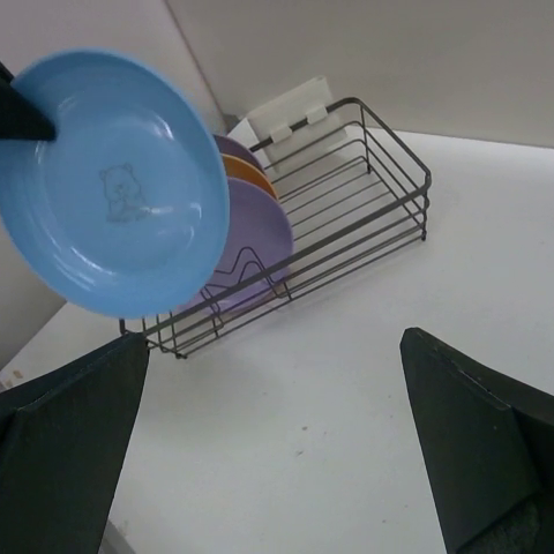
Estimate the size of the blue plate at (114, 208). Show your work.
True size ≈ 19.1 cm
Opposite edges: (31, 67), (187, 300)
Size in pixels = √((187 − 31)² + (300 − 67)²) = 280 px
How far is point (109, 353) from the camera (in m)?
0.120
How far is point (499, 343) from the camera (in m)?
0.472
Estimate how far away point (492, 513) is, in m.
0.083
